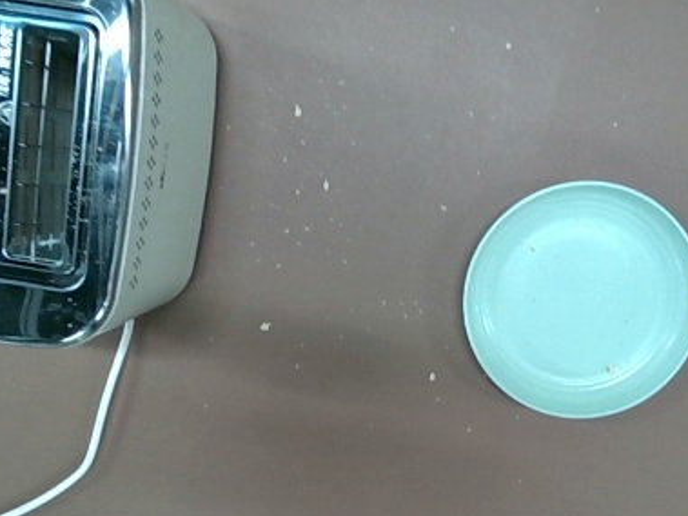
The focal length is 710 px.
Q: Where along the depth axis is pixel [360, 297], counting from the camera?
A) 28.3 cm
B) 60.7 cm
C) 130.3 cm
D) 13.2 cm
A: B) 60.7 cm
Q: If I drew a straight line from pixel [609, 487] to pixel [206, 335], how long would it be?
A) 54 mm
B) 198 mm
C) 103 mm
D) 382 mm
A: D) 382 mm
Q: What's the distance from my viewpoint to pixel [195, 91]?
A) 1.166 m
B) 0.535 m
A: B) 0.535 m
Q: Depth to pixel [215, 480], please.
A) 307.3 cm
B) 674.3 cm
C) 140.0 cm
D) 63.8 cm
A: D) 63.8 cm
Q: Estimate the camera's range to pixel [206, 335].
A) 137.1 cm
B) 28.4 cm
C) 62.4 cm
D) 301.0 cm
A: C) 62.4 cm
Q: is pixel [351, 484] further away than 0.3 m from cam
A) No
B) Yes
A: B) Yes
